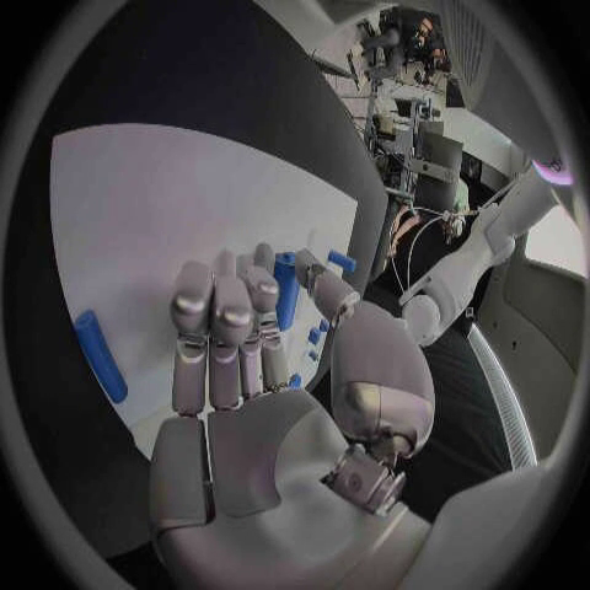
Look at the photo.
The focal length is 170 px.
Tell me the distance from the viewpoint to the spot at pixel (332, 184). The camera depth at the spot at pixel (332, 184) is 21.6 centimeters.
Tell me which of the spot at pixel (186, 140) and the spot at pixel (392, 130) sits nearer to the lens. Of the spot at pixel (186, 140) and the spot at pixel (392, 130), the lower depth value goes to the spot at pixel (186, 140).
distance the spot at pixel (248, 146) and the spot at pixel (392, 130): distance from the spot at pixel (248, 146) to the spot at pixel (392, 130) is roughly 145.6 centimeters
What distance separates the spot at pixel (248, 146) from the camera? The spot at pixel (248, 146) has a depth from the camera of 10.6 centimeters.
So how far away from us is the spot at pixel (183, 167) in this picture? The spot at pixel (183, 167) is at a depth of 7.7 centimeters.
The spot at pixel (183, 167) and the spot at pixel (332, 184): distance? The real-world distance between the spot at pixel (183, 167) and the spot at pixel (332, 184) is approximately 19.8 centimeters.
